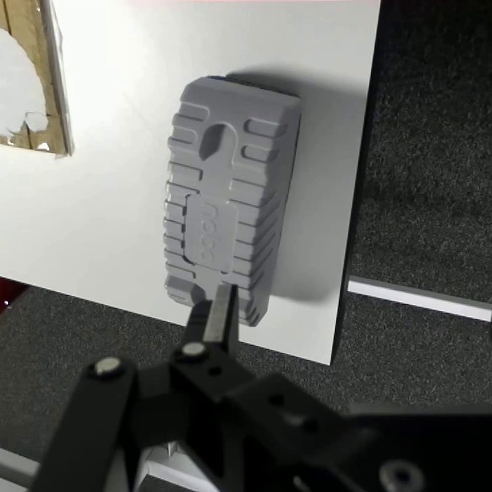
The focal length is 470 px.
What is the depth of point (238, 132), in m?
0.219
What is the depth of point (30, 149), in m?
0.323
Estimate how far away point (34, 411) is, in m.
1.901
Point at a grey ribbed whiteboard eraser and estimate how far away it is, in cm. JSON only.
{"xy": [236, 118], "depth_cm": 22.1}
